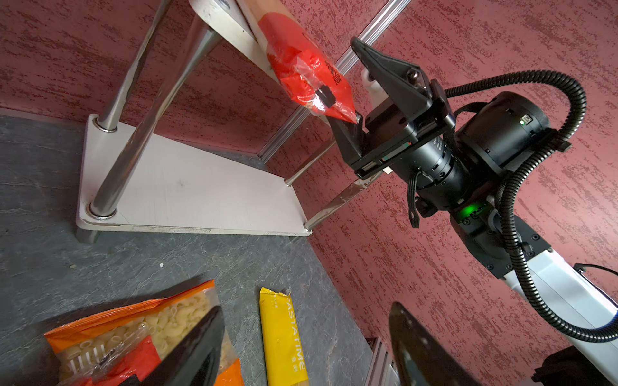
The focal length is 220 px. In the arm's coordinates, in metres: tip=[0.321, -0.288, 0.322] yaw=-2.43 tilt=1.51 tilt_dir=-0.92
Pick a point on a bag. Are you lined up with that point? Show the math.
Bag: at (301, 67)
Going straight down, the gripper lands: below the picture
Error right in the picture ≈ -0.057 m
Error up in the picture ≈ 0.122 m
Picture right, in the arm's axes = (cos(yaw), sin(yaw)) = (cos(-2.43), sin(-2.43)) = (-0.757, -0.653)
Picture up, in the arm's axes = (-sin(yaw), cos(yaw)) = (0.653, -0.757)
Move = error right × picture right + error up × picture up = -0.057 × (-0.757, -0.653) + 0.122 × (0.653, -0.757) = (0.123, -0.055) m
New position = tip + move = (0.321, -0.288) + (0.123, -0.055) = (0.444, -0.343) m
Distance to move = √(0.123² + (-0.055)²) = 0.135 m
Lined up (within 0.02 m)? 0.135 ≥ 0.02, so no
